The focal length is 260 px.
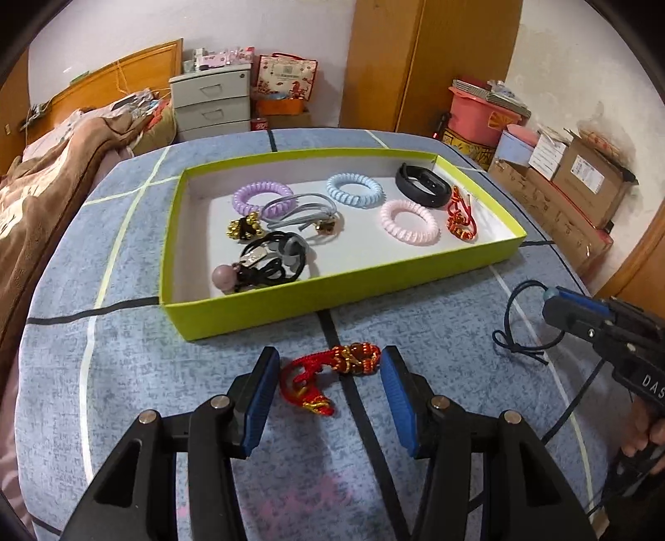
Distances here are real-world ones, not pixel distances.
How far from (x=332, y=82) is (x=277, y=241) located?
176.7 cm

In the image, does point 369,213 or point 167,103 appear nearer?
point 369,213

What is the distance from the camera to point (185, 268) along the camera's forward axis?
0.146m

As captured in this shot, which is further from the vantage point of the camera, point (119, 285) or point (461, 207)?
point (461, 207)

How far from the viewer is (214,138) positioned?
30.0 cm

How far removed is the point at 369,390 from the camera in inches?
4.74

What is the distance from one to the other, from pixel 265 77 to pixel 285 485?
1.669 meters

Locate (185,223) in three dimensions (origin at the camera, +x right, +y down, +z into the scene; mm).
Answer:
(-108, -48, 168)

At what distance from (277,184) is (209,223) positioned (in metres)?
0.069

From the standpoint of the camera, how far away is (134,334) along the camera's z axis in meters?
0.118

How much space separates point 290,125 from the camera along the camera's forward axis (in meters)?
1.322

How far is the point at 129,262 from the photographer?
5.92 inches

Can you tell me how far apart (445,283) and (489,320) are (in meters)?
0.043

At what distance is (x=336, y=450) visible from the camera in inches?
3.93

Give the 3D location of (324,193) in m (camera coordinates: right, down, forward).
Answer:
(-0.004, -0.084, 0.220)

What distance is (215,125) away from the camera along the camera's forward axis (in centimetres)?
100.3

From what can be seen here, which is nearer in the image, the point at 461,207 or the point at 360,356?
the point at 360,356

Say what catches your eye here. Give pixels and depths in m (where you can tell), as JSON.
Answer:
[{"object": "black band", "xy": [422, 185]}, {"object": "cord", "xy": [515, 333]}, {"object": "red charm", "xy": [461, 217], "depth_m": 0.211}, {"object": "green tray", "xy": [315, 298], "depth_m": 0.130}]
